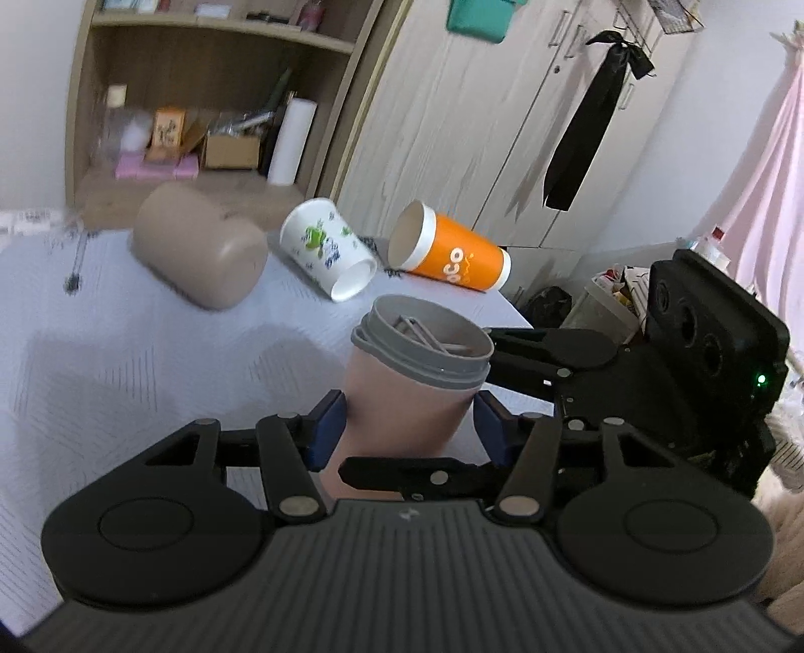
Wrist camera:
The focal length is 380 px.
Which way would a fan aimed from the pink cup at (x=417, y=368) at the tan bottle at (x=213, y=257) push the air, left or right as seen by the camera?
left
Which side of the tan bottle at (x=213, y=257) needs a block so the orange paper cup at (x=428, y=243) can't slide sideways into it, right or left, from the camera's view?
right
